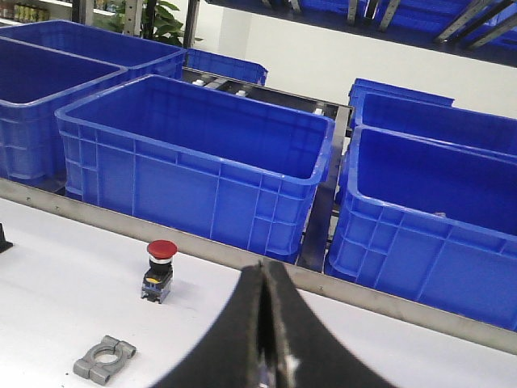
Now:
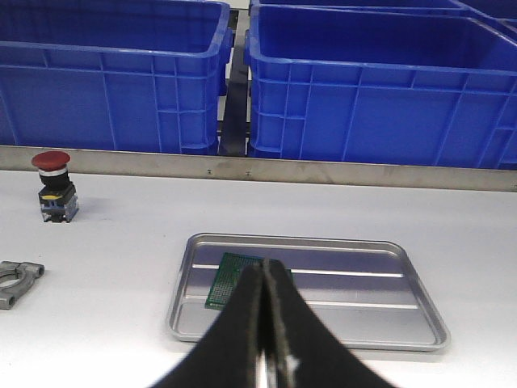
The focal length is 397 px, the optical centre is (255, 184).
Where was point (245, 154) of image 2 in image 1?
[322, 269]
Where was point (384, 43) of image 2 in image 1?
[478, 182]
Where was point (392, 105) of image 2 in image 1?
[477, 263]
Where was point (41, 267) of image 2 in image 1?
[134, 349]
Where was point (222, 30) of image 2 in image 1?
[326, 153]
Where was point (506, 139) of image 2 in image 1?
out of view
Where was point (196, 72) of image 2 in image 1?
[296, 193]
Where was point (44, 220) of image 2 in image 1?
[141, 296]
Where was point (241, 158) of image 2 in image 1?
[317, 273]
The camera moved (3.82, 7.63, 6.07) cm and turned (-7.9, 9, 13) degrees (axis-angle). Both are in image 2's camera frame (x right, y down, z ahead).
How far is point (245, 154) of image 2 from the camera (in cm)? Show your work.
In image 1: (322, 269)
Lens distortion: small
Corrected for the turn = (322, 269) rotated by (7.9, -9, -13) degrees = (269, 203)
Parallax in y = 203 - 154 = 49 px
Pixels from centre = 203 - 184 = 19 px
Depth = (focal length × move down - pixels from centre × move ahead) / parallax = (397 × 7.63 - 19 × 6.07) / 49 = (3029.11 - 115.33) / 49 = 2913.78 / 49 = 59.5 cm
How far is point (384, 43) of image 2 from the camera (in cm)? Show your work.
In image 1: (478, 182)
Lens distortion: small
Corrected for the turn = (478, 182) rotated by (7.9, -9, -13) degrees = (394, 88)
Parallax in y = 88 - 43 = 45 px
Pixels from centre = 88 - 184 = -96 px
Depth = (focal length × move down - pixels from centre × move ahead) / parallax = (397 × 7.63 - (-96) × 6.07) / 45 = (3029.11 - (-582.72)) / 45 = 3611.83 / 45 = 80.3 cm
